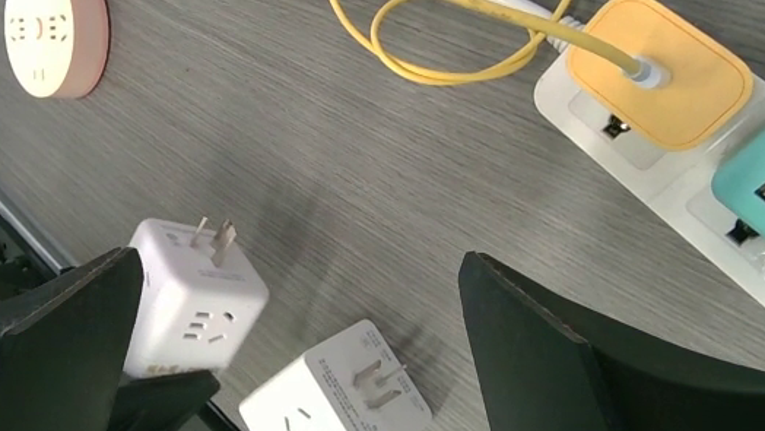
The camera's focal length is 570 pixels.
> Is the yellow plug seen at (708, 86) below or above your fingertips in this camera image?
above
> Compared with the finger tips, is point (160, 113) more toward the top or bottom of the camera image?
top
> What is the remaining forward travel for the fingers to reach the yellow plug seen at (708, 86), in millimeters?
29
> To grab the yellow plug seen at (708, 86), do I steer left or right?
right
